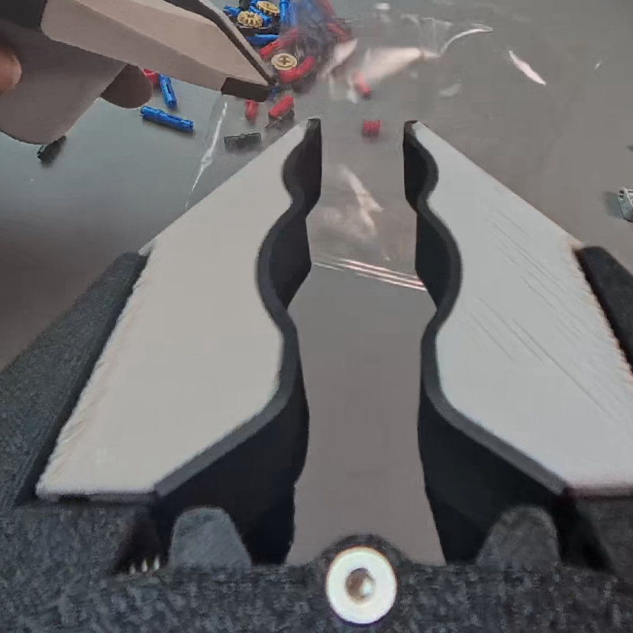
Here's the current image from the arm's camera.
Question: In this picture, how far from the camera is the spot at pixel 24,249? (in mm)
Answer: 239 millimeters

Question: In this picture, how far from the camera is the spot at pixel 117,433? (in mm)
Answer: 74 millimeters

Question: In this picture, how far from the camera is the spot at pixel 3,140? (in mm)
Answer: 260 millimeters

